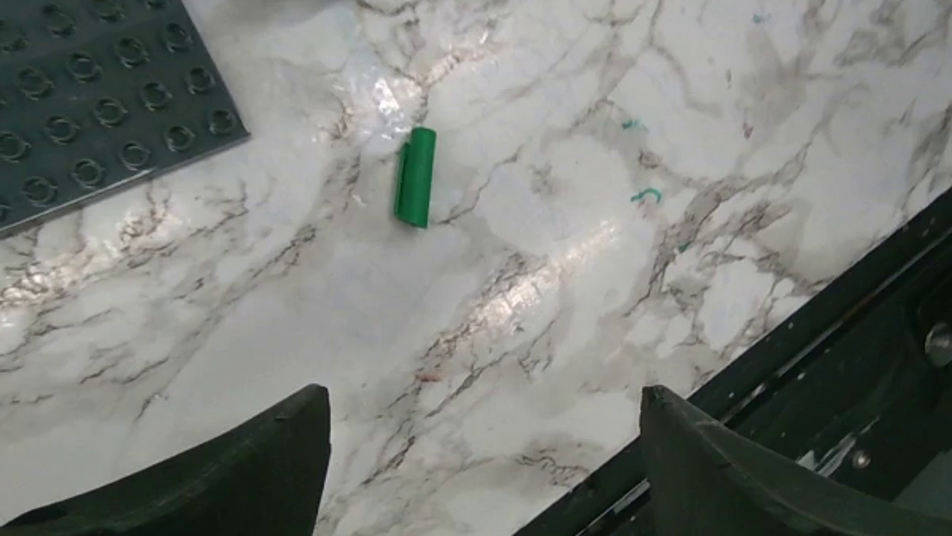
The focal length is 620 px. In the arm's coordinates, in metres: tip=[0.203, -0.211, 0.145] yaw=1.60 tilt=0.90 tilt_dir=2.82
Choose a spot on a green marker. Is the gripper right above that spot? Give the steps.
Green marker: pixel (418, 150)
Spot straight below the gripper: (377, 346)
Error right in the picture ≈ 0.016 m
Error up in the picture ≈ 0.084 m
Picture right, in the arm's axes = (cos(yaw), sin(yaw)) = (cos(1.60), sin(1.60)) = (-0.029, 1.000)
Picture up, in the arm's axes = (-sin(yaw), cos(yaw)) = (-1.000, -0.029)
Move = error right × picture right + error up × picture up = 0.016 × (-0.029, 1.000) + 0.084 × (-1.000, -0.029) = (-0.084, 0.014) m
Target = tip + move = (0.203, -0.211) + (-0.084, 0.014) = (0.119, -0.197) m
Distance to move = √((-0.084)² + 0.014²) = 0.085 m
Lined up (within 0.02 m)? 0.085 ≥ 0.02, so no
